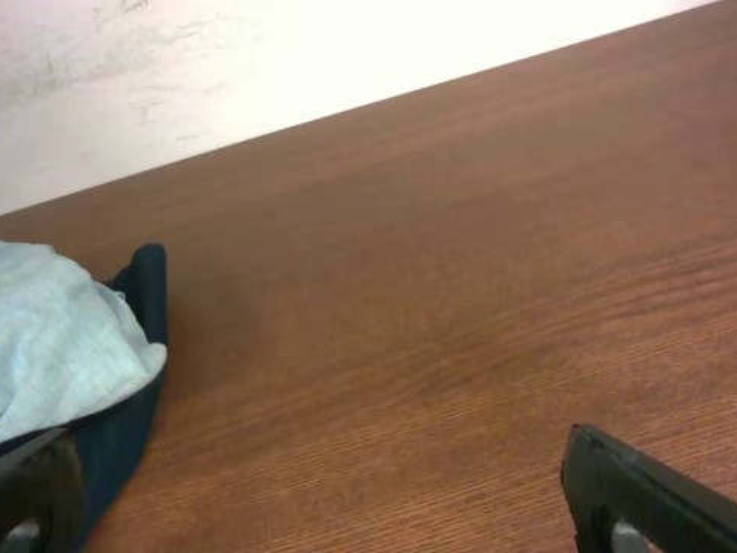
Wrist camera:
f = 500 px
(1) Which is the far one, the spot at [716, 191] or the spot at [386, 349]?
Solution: The spot at [716, 191] is farther.
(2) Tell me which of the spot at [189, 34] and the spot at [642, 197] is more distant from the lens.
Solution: The spot at [189, 34] is further away.
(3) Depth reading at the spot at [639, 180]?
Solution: I'd say 15.9 inches.
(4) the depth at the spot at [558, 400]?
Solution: Somewhere near 10.6 inches.
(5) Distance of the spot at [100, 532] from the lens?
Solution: Around 9.7 inches.
